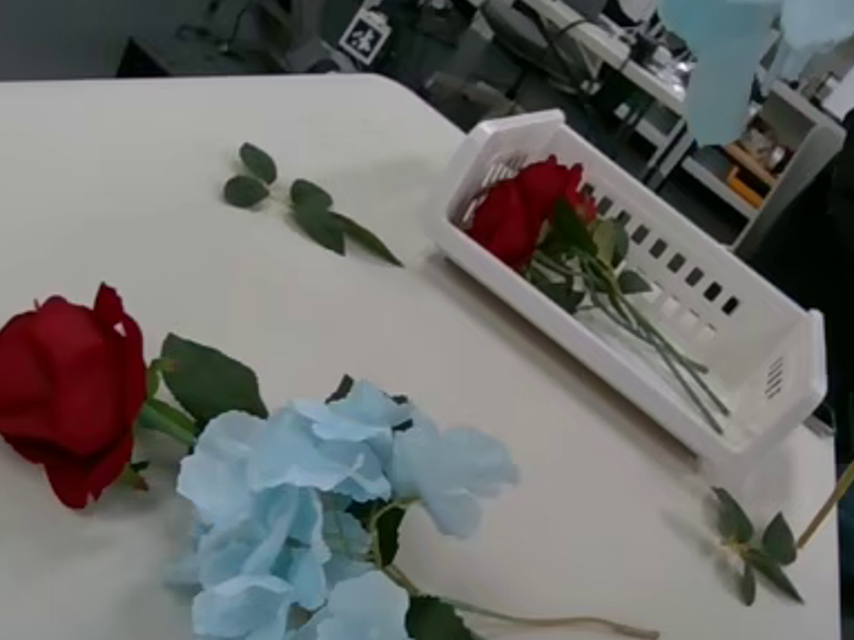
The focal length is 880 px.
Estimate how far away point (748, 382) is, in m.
0.92
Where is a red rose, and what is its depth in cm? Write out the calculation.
Position in the image: (68, 386)
Endpoints: (10, 319), (133, 442)
Apparent span = sqrt((133 - 10)^2 + (442 - 319)^2) = 174 px
True span: about 7.1 cm
Distance = focal length * true span / apparent span = 880 * 7.1 / 174 = 35.9 cm
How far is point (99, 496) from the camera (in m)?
0.37
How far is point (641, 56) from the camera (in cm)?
281.8
